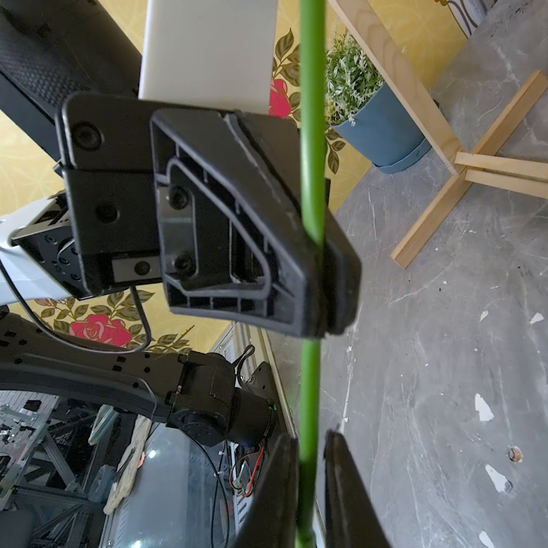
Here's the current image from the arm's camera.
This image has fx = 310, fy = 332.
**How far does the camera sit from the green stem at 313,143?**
7.0 centimetres

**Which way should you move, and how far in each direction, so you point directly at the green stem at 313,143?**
right: 0.2 centimetres, up: 8.0 centimetres

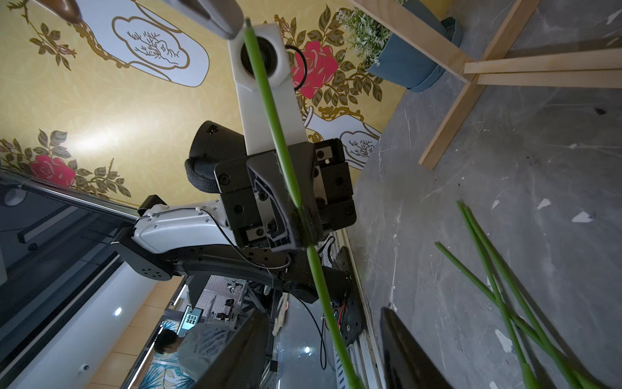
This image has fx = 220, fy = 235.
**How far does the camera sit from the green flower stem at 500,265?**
21.8 centimetres

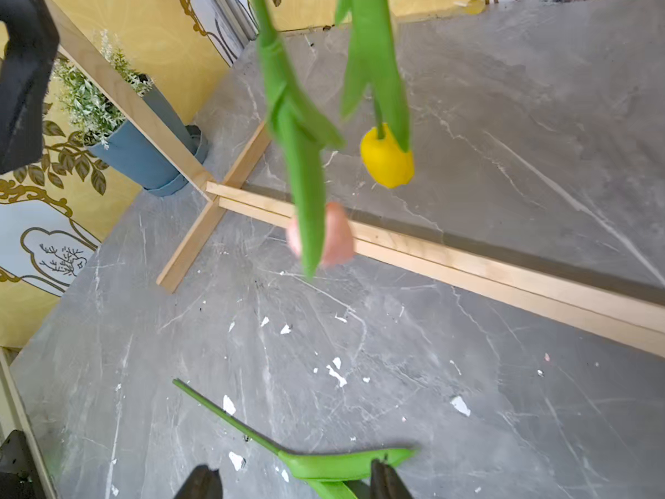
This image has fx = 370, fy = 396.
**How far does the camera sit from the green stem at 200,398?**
38.3 centimetres

